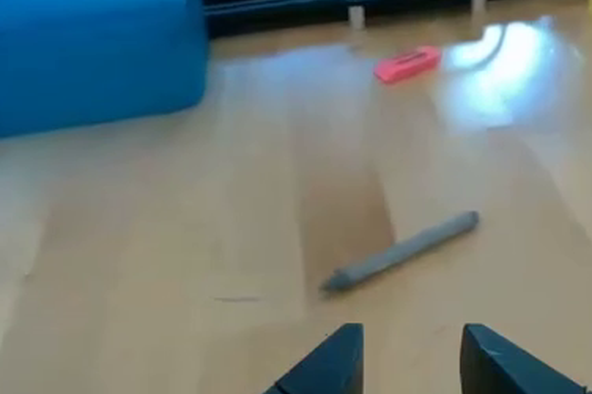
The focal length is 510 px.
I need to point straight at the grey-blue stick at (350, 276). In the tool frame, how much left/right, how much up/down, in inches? 0.8 left / 1.3 down
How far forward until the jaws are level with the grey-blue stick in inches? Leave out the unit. 4.9
